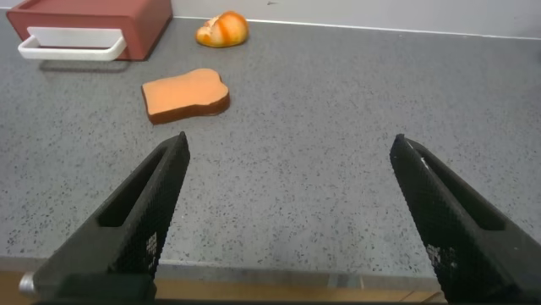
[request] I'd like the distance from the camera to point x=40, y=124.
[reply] ~0.368 m
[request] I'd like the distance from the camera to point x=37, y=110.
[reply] ~0.387 m
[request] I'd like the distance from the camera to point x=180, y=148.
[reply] ~0.107 m
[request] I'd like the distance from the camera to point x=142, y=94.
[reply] ~0.420 m
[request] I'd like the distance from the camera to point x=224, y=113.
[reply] ~0.395 m
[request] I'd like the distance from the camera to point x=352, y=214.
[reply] ~0.286 m
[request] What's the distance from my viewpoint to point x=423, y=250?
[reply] ~0.261 m
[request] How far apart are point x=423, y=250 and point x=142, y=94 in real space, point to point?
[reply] ~0.420 m
